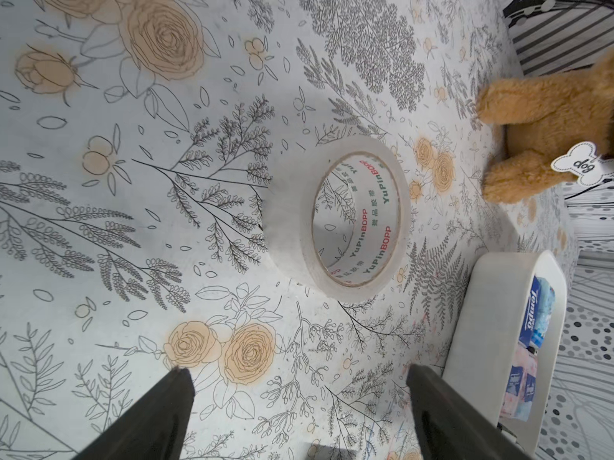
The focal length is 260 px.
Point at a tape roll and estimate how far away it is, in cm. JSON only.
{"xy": [381, 187], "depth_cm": 18.9}
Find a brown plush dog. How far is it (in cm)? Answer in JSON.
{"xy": [550, 99], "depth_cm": 28.3}
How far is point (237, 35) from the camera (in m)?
0.16
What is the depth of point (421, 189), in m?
0.27
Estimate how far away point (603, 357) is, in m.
0.59
